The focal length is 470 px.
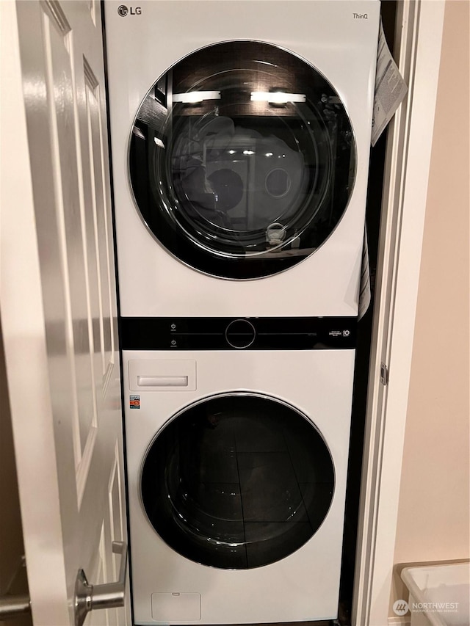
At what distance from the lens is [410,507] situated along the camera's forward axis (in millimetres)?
1371

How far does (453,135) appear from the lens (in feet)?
3.76

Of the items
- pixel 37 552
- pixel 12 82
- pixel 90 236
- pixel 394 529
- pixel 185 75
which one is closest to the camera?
pixel 12 82

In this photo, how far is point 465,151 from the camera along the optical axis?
115cm

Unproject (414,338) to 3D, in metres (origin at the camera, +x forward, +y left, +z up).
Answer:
(1.25, -0.48, -0.07)

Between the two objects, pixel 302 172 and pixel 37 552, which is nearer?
pixel 37 552

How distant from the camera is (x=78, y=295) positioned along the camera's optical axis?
26.6 inches

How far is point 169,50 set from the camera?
3.57 ft

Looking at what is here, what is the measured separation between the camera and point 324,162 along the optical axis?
1164mm

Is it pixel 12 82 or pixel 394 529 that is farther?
pixel 394 529

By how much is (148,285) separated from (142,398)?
1.03 ft

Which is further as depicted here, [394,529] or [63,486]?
[394,529]

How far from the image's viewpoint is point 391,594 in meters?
1.43

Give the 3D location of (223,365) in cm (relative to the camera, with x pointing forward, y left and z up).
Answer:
(127, 3, -14)

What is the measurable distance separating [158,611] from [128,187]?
4.10ft

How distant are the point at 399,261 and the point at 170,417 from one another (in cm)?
74

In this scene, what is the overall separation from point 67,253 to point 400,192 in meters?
0.86

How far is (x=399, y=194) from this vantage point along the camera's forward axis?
3.81ft

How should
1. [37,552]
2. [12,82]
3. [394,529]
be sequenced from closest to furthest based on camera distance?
[12,82] < [37,552] < [394,529]

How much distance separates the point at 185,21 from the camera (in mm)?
1073

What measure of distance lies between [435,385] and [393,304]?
28cm

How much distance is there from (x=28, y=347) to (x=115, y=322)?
0.67 meters

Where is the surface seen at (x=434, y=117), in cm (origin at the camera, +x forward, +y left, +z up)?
(112, -48, 47)
